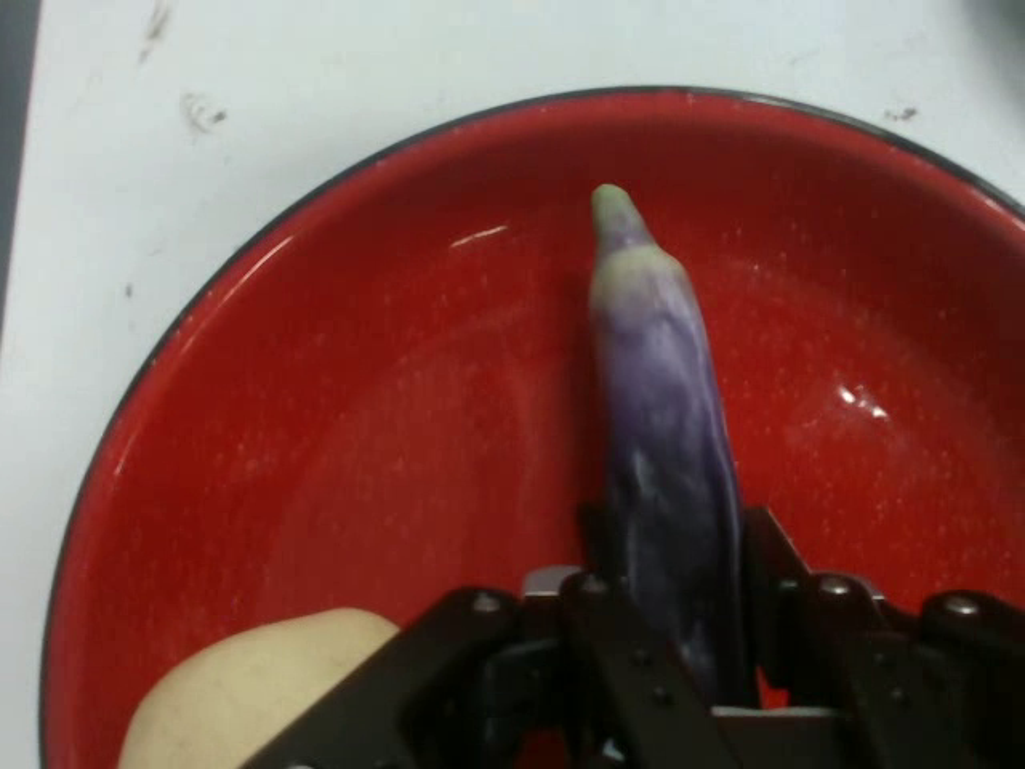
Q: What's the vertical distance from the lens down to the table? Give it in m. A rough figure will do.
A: It's 0.23 m up.
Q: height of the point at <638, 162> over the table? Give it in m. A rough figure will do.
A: Its height is 0.02 m.
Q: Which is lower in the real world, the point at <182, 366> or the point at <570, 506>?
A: The point at <570, 506> is lower.
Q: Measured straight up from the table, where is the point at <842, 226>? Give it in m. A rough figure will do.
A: It's 0.02 m up.
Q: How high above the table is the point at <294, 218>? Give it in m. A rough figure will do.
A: Its height is 0.03 m.
